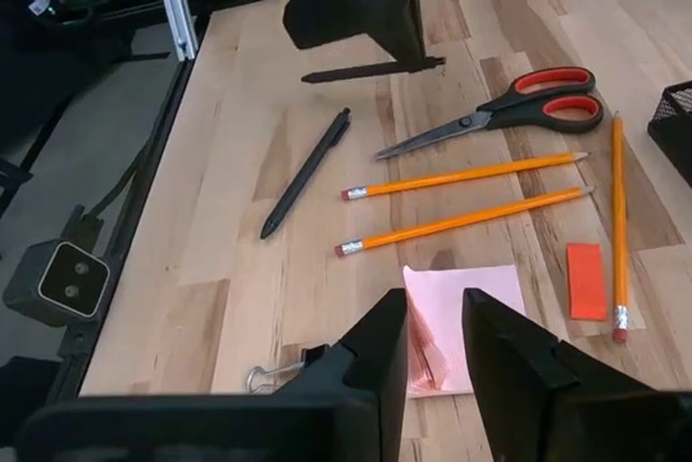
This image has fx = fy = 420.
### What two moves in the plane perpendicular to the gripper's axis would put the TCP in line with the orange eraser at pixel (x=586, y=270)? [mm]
right: 104 mm; down: 58 mm

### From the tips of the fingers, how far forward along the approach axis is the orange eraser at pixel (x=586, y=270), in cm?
13.8 cm

